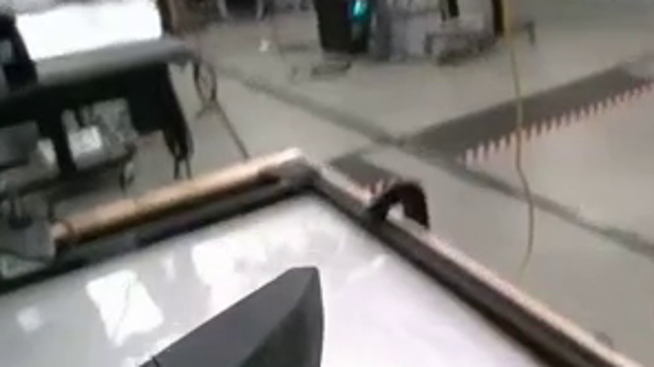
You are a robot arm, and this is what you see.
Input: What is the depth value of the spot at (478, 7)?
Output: It's 5.218 meters away.
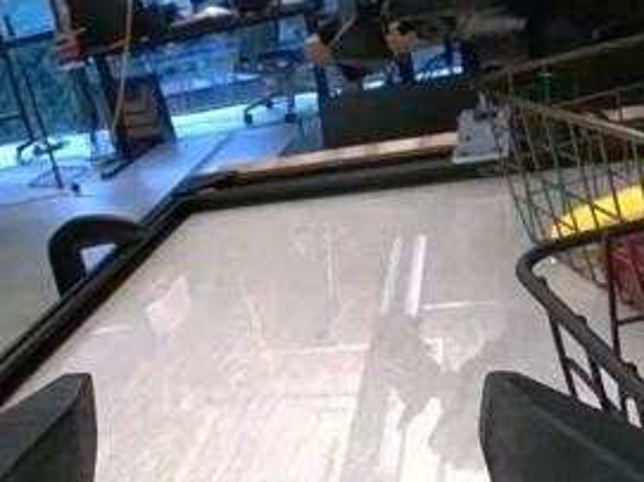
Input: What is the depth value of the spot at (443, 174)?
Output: It's 0.756 meters away.
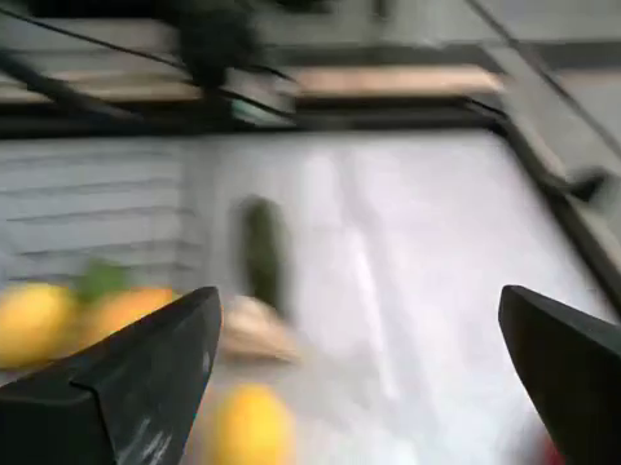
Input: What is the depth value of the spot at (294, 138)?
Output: It's 0.530 meters away.
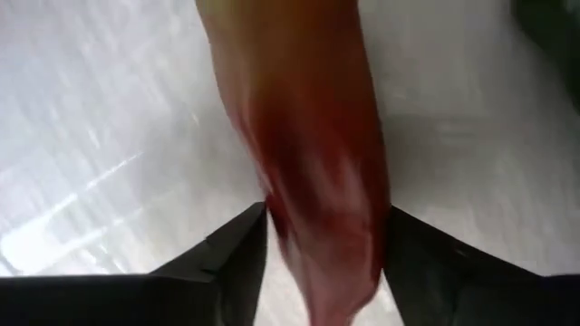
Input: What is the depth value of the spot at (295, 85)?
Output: It's 0.076 meters away.
